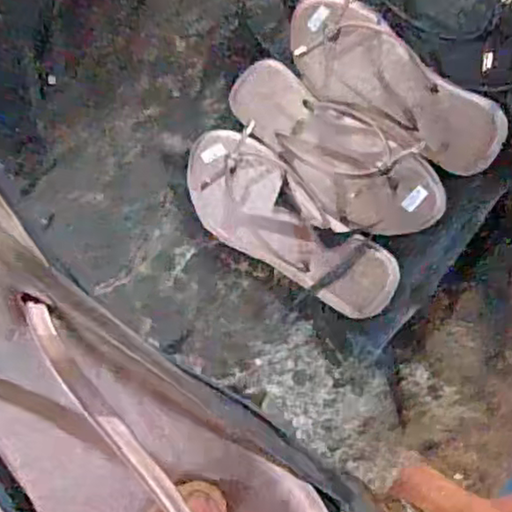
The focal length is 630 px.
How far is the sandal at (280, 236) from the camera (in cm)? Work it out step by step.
Endpoints: (190, 149), (381, 312)
Real size ≈ 24.3 cm
Size in the image = √((381 − 190)² + (312 − 149)²) = 251 px
Depth = focal length × real size / size in the image = 630 × 24.3 / 251 = 61.0 cm
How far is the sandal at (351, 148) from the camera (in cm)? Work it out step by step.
Endpoints: (232, 87), (431, 226)
Real size ≈ 23.1 cm
Size in the image = √((431 − 232)² + (226 − 87)²) = 243 px
Depth = focal length × real size / size in the image = 630 × 23.1 / 243 = 59.9 cm
